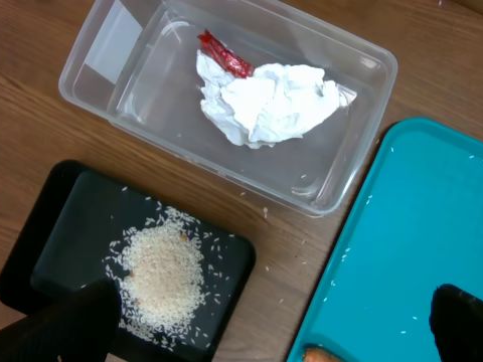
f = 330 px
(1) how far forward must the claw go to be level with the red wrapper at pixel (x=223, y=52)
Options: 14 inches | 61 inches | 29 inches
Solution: 14 inches
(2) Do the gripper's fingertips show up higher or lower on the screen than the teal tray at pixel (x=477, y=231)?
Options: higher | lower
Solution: lower
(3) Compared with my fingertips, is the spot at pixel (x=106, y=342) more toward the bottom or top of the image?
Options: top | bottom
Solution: bottom
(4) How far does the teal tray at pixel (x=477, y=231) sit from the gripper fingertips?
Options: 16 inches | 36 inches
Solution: 16 inches
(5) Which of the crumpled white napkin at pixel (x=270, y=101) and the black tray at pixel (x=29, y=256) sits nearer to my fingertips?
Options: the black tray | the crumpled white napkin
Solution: the crumpled white napkin
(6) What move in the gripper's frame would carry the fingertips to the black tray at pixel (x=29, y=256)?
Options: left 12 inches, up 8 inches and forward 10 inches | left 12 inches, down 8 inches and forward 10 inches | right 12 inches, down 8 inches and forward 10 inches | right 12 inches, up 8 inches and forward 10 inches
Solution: left 12 inches, down 8 inches and forward 10 inches
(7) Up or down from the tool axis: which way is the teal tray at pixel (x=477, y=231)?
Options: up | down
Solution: down
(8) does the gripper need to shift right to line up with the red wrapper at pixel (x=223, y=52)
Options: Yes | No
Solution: No
